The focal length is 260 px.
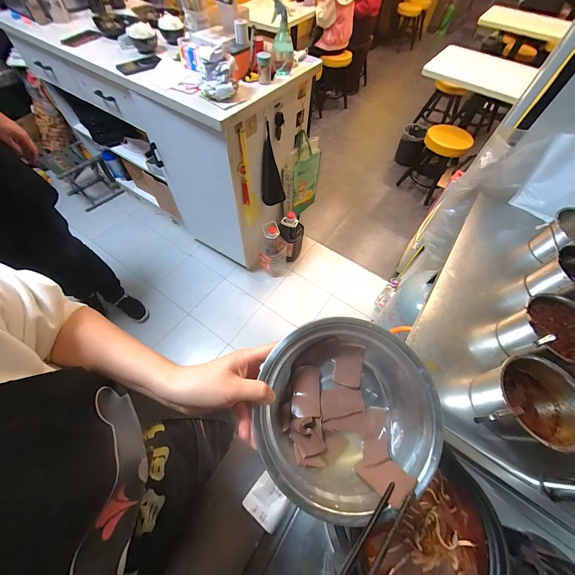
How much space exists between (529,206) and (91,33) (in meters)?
1.803

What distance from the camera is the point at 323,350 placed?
0.332m

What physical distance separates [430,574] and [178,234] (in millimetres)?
1767

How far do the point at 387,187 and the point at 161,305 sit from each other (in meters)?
2.175

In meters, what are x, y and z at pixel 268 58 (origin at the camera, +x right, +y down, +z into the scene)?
(-0.073, -0.888, 0.995)

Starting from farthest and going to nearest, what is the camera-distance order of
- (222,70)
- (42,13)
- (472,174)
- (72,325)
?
(42,13)
(472,174)
(222,70)
(72,325)

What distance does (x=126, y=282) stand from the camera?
1548mm

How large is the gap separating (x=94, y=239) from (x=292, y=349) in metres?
1.913

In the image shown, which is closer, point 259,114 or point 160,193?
point 259,114

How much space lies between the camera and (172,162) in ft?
3.848

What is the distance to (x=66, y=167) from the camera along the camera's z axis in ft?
5.470

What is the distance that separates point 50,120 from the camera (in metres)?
1.613

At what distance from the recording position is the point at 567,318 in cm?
56.1

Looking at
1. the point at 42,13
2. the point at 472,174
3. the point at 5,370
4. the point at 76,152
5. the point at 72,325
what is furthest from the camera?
the point at 76,152

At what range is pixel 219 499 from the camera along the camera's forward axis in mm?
450

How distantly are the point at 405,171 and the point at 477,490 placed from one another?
101.90 inches

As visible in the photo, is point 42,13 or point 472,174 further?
point 42,13

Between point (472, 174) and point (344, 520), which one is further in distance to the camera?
point (472, 174)

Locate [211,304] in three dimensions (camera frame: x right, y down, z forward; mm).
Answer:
(-429, 96, 1439)

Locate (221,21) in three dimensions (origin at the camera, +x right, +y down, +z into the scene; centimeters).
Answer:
(-25.4, -102.7, 99.1)

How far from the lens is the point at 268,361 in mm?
292

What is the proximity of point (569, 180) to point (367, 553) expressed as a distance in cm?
108.6

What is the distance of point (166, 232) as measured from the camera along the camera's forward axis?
169.7 centimetres
